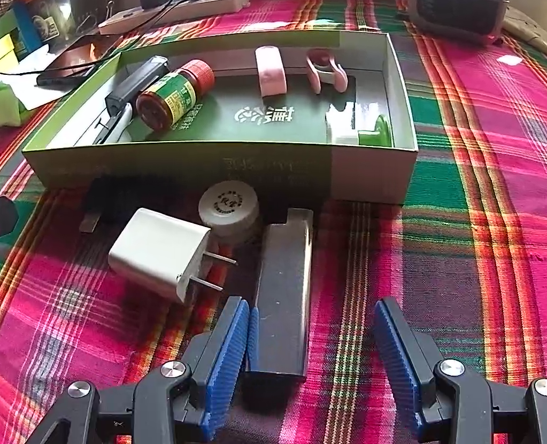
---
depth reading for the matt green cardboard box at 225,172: 0.156 m
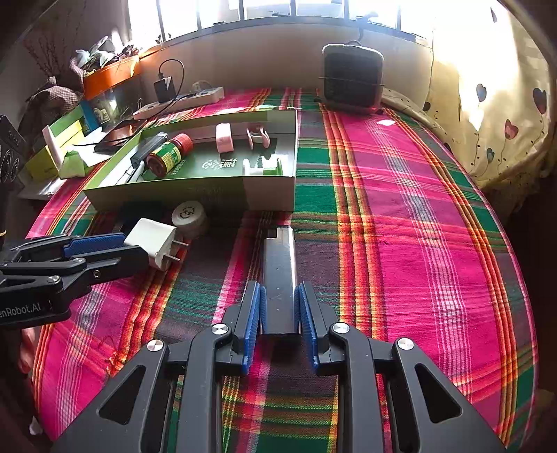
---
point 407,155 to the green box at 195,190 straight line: 0.259 m
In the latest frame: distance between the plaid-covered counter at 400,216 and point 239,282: 0.144 m
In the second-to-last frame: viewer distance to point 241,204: 0.142 m
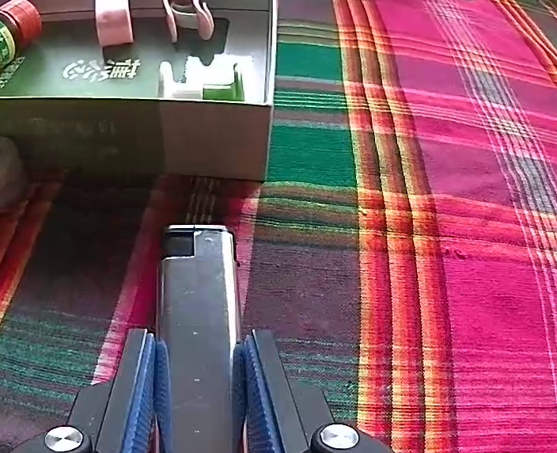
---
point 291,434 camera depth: 0.081 m
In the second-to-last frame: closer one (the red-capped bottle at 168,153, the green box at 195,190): The green box
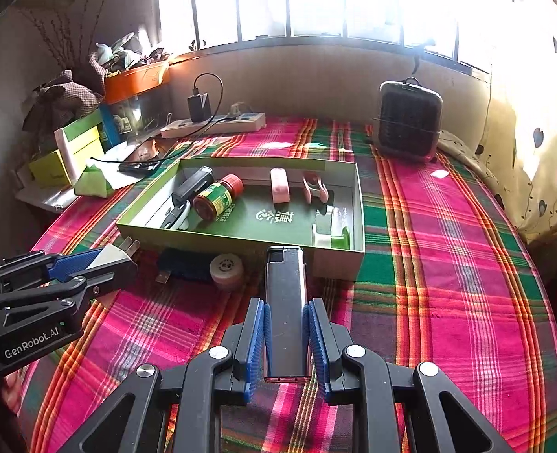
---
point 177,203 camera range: 0.262 m
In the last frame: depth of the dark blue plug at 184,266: 0.196 m
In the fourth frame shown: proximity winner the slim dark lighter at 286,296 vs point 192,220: The slim dark lighter at 286,296
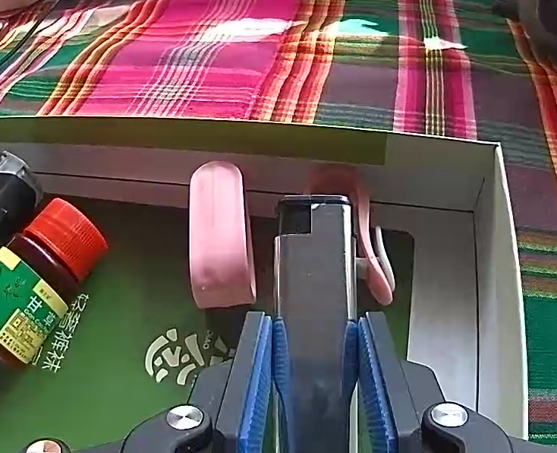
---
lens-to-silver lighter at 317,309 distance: 0.122 m
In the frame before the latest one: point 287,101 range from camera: 0.575 m
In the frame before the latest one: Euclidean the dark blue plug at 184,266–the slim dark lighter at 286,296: 0.112 m
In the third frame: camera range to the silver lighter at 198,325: 0.123 m
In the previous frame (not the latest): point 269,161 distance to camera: 0.296 m
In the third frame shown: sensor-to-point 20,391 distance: 0.121 m
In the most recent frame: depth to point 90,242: 0.150 m
